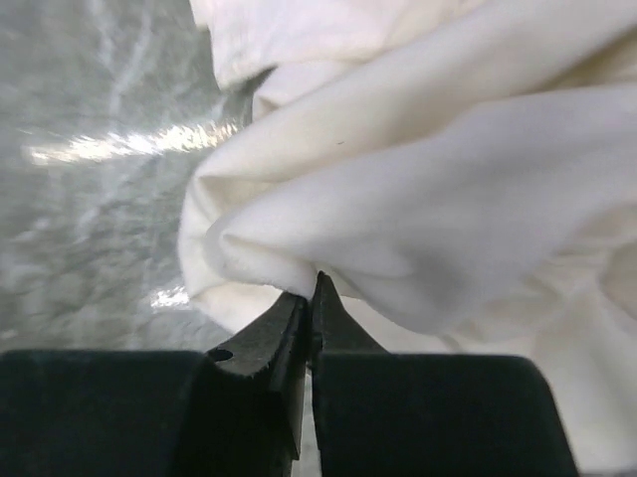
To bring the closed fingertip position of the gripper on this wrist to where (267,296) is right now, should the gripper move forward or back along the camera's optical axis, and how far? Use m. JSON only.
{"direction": "forward", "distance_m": 0.042}

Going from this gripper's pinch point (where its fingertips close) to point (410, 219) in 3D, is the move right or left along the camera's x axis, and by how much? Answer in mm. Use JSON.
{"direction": "right", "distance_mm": 32}

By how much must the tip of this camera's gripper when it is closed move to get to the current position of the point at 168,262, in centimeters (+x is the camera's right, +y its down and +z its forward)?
(-7.7, -0.5, 5.5)

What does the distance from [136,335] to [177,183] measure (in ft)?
0.285

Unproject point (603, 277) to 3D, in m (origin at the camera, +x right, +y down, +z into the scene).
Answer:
(0.124, 0.018, 0.174)

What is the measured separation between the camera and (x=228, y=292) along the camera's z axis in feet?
0.620

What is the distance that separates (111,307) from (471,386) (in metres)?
0.218

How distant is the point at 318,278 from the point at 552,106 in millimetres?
89

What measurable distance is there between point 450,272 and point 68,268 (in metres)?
0.191

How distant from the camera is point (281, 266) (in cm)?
13.4

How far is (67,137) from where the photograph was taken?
190mm

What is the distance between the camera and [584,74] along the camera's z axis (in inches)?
4.54

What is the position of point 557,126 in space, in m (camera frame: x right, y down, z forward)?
(0.066, -0.031, 0.110)

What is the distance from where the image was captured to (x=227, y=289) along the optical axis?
18.8cm

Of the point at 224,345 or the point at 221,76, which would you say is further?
the point at 221,76

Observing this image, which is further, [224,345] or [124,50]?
[124,50]

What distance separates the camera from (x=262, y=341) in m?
0.085

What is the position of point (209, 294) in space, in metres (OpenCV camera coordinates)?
(-0.056, 0.028, 0.188)

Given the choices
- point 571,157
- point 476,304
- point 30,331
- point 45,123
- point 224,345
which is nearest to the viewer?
point 224,345

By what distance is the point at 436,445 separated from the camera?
1.15 inches

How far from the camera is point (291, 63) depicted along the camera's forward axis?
150 millimetres

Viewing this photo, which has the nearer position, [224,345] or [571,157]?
[224,345]

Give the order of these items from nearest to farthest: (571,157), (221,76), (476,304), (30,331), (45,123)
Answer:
(571,157), (476,304), (221,76), (45,123), (30,331)

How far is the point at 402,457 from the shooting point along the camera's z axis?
2.9 cm

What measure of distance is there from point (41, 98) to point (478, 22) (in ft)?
0.642

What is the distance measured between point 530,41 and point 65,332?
0.247m

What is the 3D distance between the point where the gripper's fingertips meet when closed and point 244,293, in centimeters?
5.4
